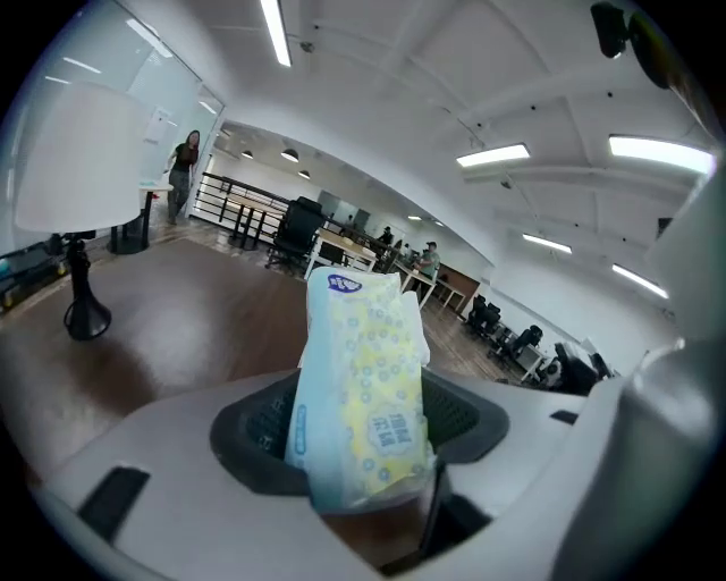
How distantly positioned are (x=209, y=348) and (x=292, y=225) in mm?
2591

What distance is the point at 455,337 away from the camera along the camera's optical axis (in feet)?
11.47

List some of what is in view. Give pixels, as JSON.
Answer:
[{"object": "packet", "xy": [361, 387]}]

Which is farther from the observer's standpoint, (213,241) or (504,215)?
(504,215)

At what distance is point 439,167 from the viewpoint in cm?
325.9

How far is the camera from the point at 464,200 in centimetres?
377.1

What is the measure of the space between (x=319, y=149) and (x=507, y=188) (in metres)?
3.90

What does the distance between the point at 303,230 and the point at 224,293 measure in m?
2.32

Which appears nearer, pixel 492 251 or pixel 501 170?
pixel 501 170

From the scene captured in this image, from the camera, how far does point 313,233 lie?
251.6cm

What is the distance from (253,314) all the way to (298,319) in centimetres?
12.6

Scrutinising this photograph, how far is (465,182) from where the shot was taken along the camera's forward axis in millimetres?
3385

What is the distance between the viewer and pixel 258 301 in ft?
1.49

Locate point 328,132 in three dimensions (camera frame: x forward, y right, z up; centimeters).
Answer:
(256.2, -64.9, 293.7)

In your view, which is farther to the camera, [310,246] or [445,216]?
[445,216]

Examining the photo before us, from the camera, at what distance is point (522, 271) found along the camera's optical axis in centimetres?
404.0

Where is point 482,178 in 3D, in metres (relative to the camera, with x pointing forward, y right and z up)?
(2.880, 2.567, 2.332)

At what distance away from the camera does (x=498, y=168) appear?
7.779 feet
